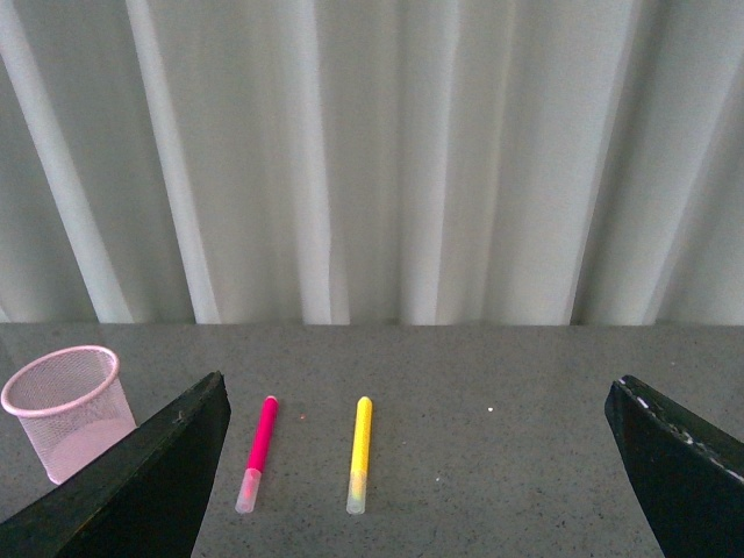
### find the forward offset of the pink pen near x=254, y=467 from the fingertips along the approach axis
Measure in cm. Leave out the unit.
20.7

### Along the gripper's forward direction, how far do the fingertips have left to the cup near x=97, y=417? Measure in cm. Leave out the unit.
20.4

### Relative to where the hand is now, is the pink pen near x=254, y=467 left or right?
left

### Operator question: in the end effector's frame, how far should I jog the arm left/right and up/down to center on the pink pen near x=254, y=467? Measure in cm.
left 11.8, down 28.9

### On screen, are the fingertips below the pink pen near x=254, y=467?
no

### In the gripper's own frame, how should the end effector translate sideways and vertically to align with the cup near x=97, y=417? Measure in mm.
left 242, down 223

